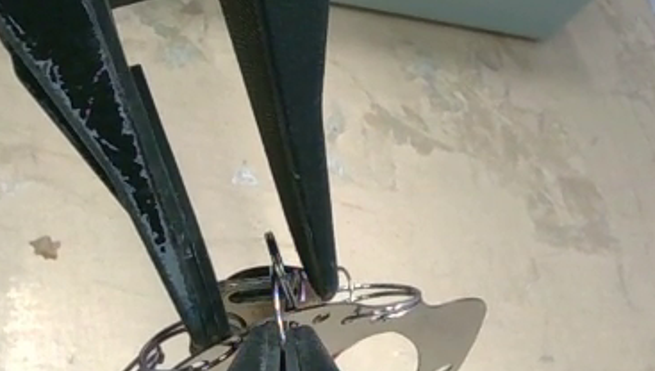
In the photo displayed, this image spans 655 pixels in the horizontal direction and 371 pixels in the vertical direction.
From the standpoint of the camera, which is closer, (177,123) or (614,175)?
(177,123)

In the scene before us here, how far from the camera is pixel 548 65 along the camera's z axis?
72.5 centimetres

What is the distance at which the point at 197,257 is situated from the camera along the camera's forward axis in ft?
0.46

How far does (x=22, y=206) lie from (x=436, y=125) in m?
0.32

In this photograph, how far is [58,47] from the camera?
11.6cm

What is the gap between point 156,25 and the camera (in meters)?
0.56

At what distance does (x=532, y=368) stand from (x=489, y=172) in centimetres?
16.0

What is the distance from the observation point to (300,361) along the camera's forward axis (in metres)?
0.12

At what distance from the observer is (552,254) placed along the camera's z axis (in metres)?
0.58

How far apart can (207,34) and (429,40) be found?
205mm

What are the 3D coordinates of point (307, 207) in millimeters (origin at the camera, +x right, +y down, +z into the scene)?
(-4, 4, 142)

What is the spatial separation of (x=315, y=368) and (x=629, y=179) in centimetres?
61.7

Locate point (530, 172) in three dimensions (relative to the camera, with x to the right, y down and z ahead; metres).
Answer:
(0.161, -0.011, 0.625)

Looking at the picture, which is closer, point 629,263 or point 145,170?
point 145,170

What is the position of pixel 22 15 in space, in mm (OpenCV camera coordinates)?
(-45, -25, 112)

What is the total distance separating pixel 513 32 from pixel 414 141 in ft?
0.64

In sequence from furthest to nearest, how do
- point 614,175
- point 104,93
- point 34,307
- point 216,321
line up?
point 614,175 → point 34,307 → point 216,321 → point 104,93

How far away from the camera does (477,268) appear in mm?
544

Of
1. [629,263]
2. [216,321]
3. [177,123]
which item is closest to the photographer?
[216,321]

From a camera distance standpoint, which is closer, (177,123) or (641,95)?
(177,123)

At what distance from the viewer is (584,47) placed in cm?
76.6

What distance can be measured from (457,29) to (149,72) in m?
0.30

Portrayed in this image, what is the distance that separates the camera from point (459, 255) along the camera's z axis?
54.4 centimetres
